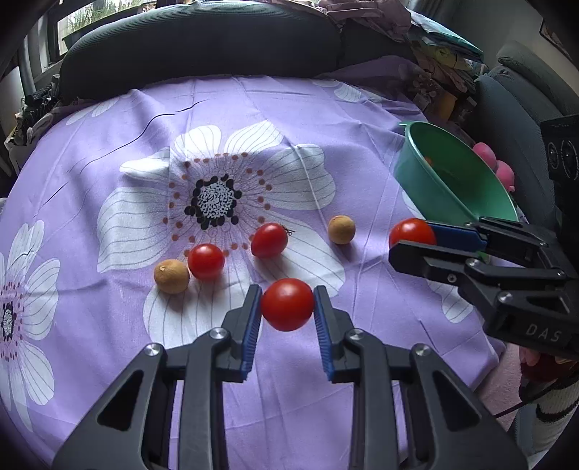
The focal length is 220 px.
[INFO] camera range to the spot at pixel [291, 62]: 16.5 inches
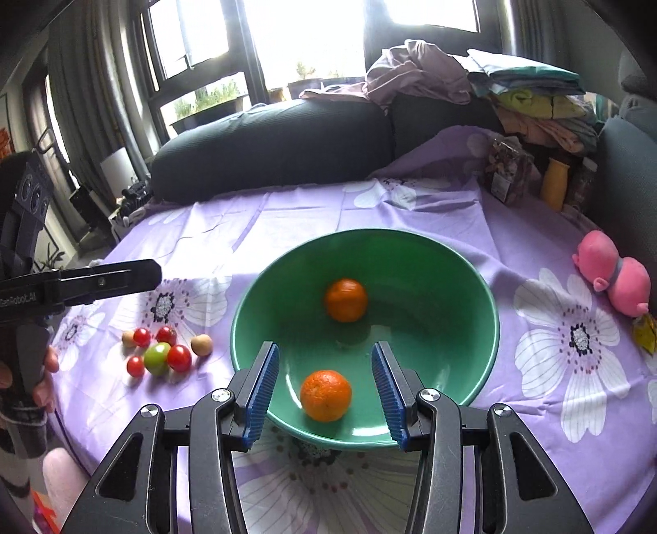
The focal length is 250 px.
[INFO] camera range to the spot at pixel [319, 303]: 10.7 inches
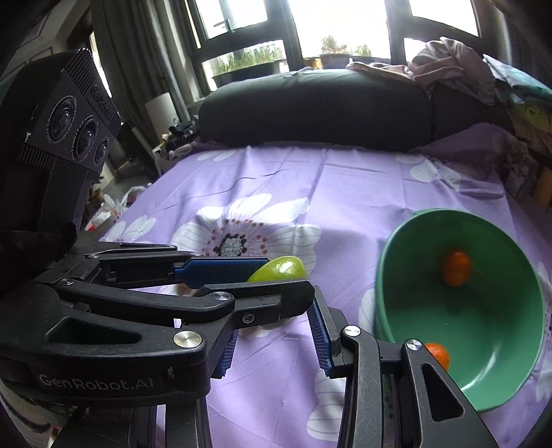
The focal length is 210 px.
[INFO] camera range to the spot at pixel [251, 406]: 5.7 inches
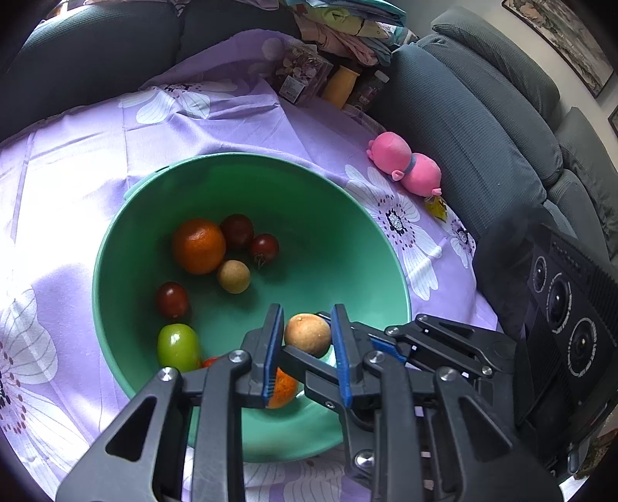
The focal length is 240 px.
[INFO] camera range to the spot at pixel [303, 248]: 8.7 inches
